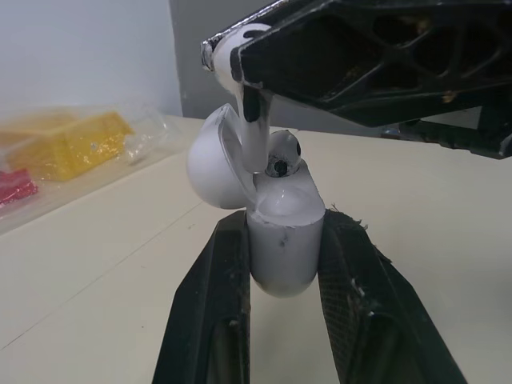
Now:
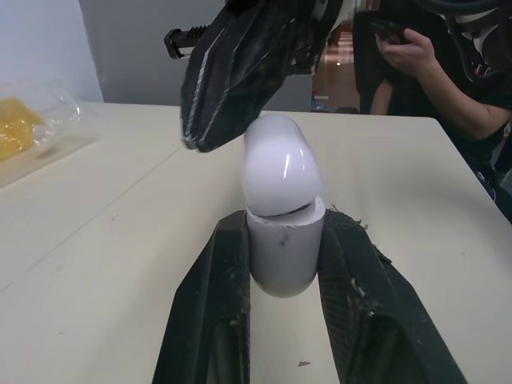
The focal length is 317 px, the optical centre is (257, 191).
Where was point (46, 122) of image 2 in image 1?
[138, 134]
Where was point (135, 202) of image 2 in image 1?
[214, 214]
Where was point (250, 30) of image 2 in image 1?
moved
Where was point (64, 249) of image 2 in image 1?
[152, 250]
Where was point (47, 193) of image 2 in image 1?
[137, 198]
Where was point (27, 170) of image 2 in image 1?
[120, 175]
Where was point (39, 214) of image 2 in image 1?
[130, 217]
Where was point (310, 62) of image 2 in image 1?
moved
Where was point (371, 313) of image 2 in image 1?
on the gripper
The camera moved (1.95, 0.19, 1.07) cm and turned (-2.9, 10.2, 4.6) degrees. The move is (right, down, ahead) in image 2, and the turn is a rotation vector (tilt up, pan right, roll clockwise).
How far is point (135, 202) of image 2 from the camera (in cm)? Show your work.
In image 1: (214, 214)
Lens distortion: small
Corrected for the turn = (214, 214) rotated by (2.9, -10.2, -4.6) degrees = (156, 204)
Shift in x = 156 - 135 = 21 px
Pixels from centre = 156 - 257 = -101 px
Depth = (focal length × move right - pixels from centre × move ahead) / shift = (317 × 1.95 - (-101) × 1.07) / 21 = (618.15 - (-108.07)) / 21 = 726.22 / 21 = 34.6 cm
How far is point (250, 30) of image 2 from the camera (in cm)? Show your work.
In image 1: it moved, so can't triangulate
Depth by eye ≈ 9.7 cm
